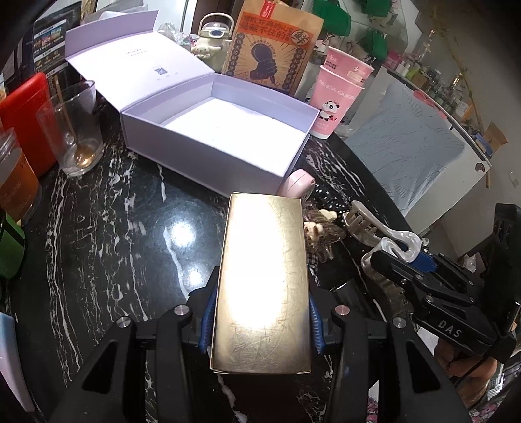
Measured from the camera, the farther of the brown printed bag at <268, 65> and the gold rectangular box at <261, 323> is the brown printed bag.
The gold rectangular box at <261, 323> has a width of 4.3 centimetres.
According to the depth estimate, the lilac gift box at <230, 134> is 28.3 centimetres from the camera.
